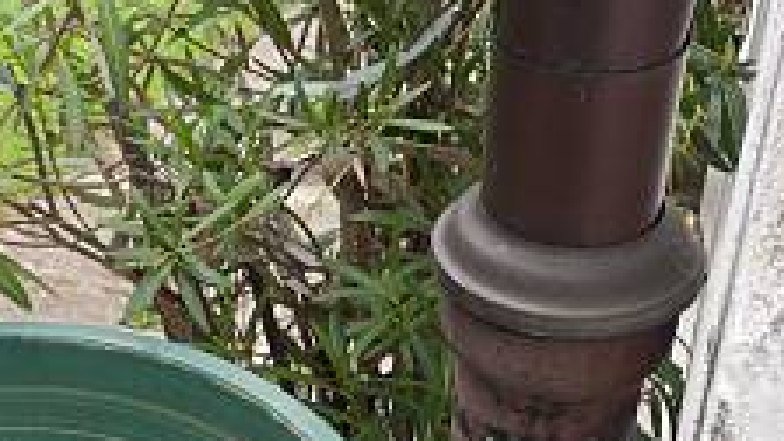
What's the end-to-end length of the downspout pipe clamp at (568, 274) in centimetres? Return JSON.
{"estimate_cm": 14.0}

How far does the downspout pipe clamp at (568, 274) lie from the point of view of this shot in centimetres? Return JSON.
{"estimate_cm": 103.9}

